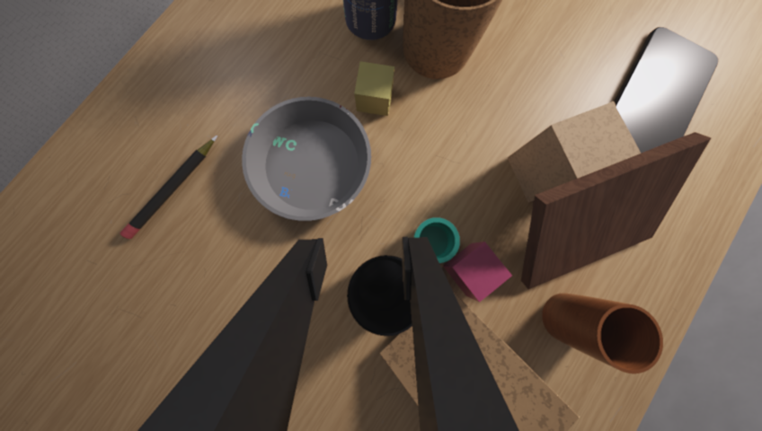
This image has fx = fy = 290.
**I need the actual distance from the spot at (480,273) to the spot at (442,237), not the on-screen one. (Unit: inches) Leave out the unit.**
2

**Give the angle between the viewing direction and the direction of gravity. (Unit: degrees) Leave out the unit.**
8

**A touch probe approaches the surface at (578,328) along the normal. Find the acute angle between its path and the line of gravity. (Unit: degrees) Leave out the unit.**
89

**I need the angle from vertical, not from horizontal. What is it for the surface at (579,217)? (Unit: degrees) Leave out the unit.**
41

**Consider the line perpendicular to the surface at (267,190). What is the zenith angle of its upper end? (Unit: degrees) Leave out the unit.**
65

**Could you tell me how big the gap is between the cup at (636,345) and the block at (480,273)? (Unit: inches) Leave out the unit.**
2

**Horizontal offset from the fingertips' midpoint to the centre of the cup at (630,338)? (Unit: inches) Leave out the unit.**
7

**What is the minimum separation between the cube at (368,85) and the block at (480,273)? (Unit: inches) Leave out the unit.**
6

